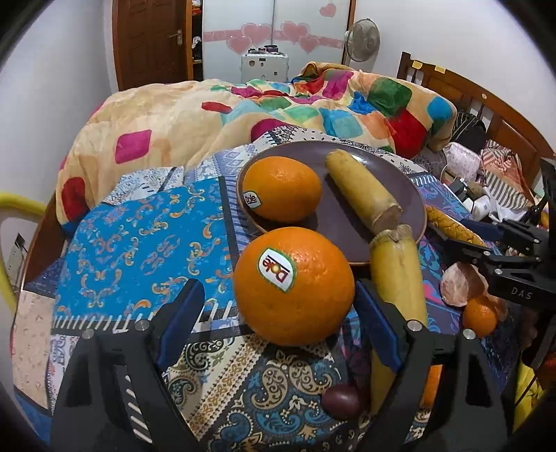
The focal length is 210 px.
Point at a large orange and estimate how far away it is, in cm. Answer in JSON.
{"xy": [294, 284], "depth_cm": 8.7}
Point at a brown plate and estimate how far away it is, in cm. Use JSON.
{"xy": [341, 222], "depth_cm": 18.4}
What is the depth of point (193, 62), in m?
1.358
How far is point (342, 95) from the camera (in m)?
0.685
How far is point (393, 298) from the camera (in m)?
0.094
